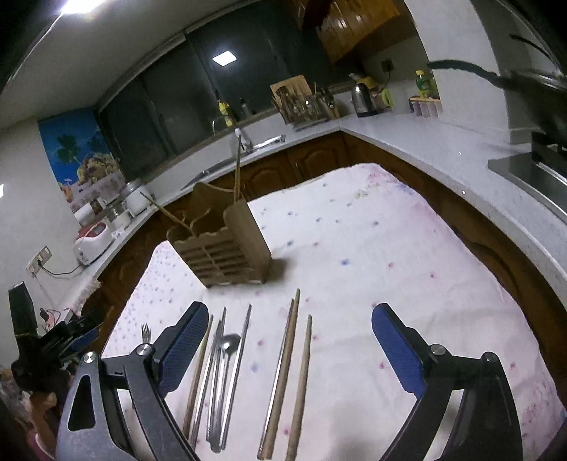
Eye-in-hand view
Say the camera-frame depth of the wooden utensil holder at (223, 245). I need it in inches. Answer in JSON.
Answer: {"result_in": 13.1}
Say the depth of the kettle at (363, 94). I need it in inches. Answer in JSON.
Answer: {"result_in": 40.9}
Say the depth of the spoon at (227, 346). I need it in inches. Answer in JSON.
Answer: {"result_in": 11.0}
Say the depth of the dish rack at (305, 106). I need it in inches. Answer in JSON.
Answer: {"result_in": 54.8}
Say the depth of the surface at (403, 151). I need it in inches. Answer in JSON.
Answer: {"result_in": 18.6}
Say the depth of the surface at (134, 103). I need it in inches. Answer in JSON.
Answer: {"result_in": 59.6}
